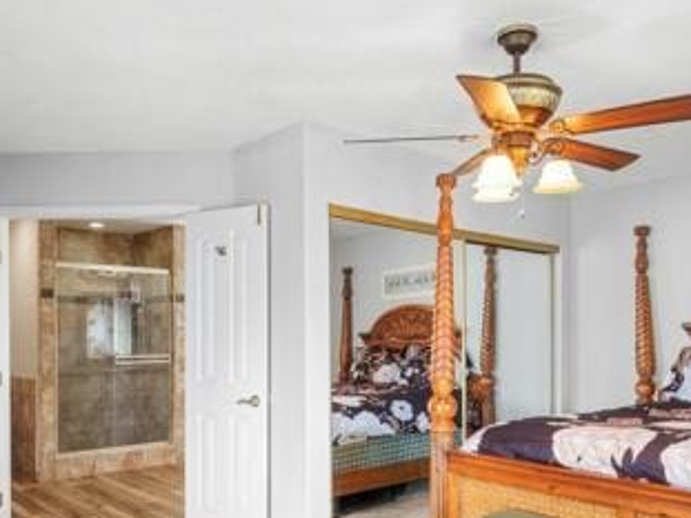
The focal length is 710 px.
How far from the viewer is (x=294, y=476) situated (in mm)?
3714

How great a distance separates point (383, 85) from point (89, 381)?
4.26m

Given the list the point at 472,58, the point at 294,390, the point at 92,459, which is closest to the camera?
the point at 472,58

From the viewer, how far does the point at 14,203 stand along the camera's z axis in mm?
4544

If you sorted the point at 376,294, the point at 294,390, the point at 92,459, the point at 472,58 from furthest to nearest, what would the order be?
the point at 92,459, the point at 376,294, the point at 294,390, the point at 472,58

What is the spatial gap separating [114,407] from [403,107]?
13.8ft

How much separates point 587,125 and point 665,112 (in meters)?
0.26

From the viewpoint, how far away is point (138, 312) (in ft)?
22.1

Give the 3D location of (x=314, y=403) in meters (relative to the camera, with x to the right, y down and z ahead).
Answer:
(-0.16, 0.78, 3.72)

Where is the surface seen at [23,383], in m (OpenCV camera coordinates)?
(-2.79, 1.09, 6.11)

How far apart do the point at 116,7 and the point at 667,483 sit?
8.94 ft

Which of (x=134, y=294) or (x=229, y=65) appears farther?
(x=134, y=294)

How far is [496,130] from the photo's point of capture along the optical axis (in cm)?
264

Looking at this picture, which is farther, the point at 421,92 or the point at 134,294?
the point at 134,294

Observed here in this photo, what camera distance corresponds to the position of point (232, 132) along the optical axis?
13.4ft

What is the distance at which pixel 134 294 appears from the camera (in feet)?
22.1

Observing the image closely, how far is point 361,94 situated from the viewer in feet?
11.4

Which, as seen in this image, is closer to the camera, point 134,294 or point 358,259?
point 358,259

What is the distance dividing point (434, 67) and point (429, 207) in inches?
54.7

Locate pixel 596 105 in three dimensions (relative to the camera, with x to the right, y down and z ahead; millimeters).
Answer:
(1252, -751, 3586)

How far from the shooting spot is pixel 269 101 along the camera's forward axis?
3584mm

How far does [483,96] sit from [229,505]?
2.75 metres

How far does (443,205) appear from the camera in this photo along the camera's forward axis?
372cm
